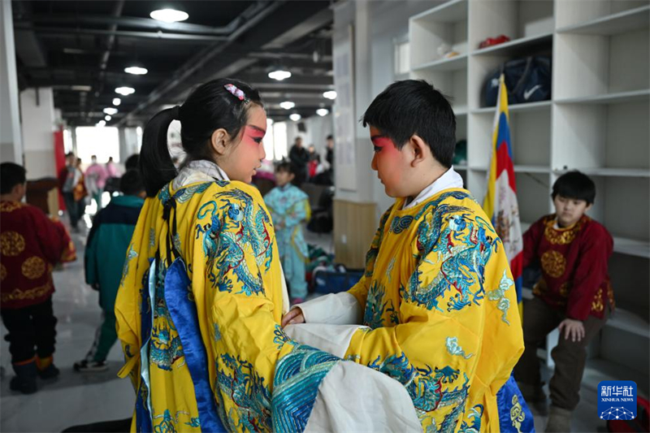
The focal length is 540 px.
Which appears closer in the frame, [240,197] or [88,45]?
[240,197]

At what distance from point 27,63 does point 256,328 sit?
1050cm

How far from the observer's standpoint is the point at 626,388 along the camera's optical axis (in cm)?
199

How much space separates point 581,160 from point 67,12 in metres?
6.84

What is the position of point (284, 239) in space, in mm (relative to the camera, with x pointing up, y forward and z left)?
(-204, 4816, 361)

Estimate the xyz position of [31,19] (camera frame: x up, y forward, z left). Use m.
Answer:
(2.41, 6.57, 3.59)

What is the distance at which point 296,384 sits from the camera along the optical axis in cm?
86

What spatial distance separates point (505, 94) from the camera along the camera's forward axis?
9.48 feet

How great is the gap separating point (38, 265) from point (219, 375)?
8.46 ft

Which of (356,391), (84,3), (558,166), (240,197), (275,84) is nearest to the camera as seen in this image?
(356,391)

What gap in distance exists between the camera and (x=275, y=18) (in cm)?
646

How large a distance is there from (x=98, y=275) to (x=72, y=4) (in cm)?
549

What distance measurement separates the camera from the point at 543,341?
3229mm

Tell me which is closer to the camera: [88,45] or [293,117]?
[88,45]

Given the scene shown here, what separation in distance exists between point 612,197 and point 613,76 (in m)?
0.67

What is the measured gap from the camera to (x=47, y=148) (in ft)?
41.2

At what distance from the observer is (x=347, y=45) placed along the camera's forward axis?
5.62 m

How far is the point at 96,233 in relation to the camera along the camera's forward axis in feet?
10.2

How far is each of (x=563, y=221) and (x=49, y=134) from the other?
12.7m

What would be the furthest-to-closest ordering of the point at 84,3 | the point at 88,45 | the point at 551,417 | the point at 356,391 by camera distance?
the point at 88,45 > the point at 84,3 > the point at 551,417 > the point at 356,391

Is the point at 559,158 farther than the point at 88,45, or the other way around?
the point at 88,45

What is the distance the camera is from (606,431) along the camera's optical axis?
2.47 meters

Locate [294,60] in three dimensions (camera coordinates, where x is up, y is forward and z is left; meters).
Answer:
(2.93, 10.09, 0.57)
